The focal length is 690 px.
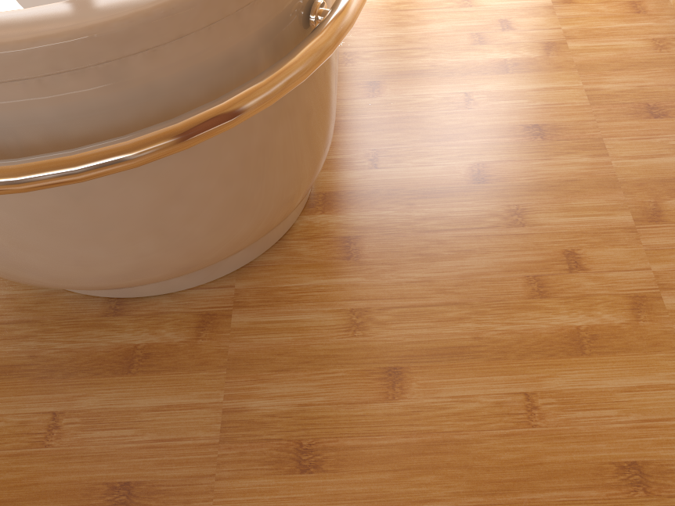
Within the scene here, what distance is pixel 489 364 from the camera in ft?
4.13

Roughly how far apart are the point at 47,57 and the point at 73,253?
1.20 feet

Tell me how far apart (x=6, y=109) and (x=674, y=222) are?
1.26 meters

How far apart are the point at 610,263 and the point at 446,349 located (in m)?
0.39

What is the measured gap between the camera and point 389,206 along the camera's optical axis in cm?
151

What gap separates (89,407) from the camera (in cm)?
125

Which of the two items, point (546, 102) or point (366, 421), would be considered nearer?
point (366, 421)

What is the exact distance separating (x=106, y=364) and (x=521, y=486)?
2.52 feet

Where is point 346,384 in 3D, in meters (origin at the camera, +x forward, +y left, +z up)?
(1.25, -0.02, -0.24)

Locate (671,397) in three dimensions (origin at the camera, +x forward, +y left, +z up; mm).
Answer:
(1198, -582, -252)

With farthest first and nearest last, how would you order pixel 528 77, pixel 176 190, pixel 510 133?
pixel 528 77, pixel 510 133, pixel 176 190

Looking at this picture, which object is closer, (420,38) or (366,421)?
(366,421)

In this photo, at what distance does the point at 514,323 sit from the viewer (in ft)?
4.29

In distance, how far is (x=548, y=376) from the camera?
1237 millimetres

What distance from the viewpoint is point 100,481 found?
1166 millimetres

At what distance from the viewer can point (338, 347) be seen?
4.26 feet

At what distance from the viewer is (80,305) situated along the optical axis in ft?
4.57

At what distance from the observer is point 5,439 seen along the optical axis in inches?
48.2

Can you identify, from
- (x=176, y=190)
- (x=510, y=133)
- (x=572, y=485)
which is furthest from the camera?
(x=510, y=133)

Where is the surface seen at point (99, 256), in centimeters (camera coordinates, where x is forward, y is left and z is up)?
(108, 36, 0)

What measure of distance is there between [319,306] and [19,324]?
0.58 meters

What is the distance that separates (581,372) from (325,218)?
0.61 metres

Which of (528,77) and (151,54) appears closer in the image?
(151,54)
